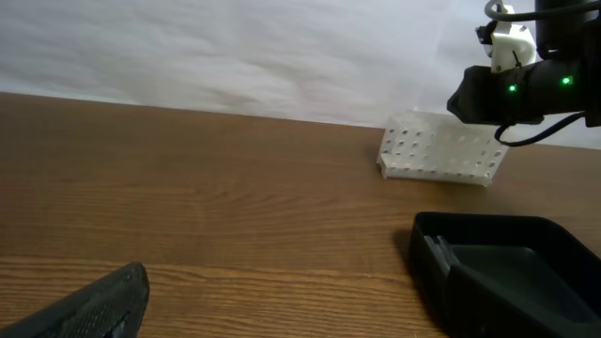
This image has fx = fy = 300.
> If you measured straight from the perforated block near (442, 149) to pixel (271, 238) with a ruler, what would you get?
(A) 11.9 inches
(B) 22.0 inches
(A) 11.9 inches
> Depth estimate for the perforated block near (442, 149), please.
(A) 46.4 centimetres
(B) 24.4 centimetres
(A) 46.4 centimetres
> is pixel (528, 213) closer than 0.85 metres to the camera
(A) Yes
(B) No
(A) Yes
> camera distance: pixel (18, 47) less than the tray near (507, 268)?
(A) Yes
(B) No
(B) No
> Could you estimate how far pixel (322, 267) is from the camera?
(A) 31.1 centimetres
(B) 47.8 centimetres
(A) 31.1 centimetres
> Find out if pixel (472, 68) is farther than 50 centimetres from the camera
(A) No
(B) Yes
(A) No
